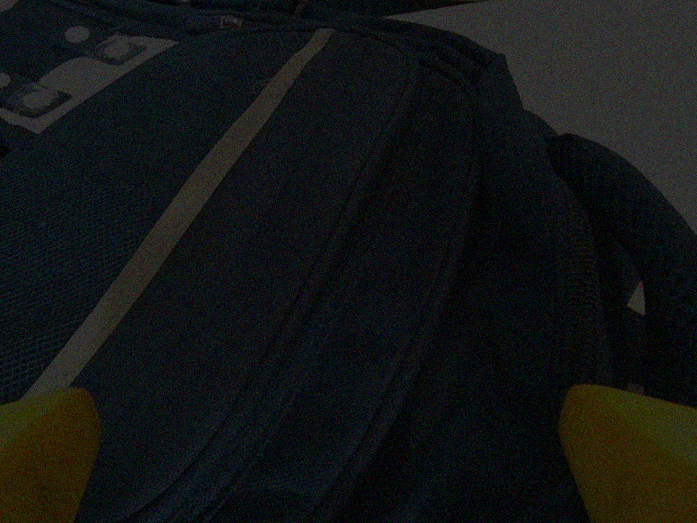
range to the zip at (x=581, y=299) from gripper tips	7.2 centimeters
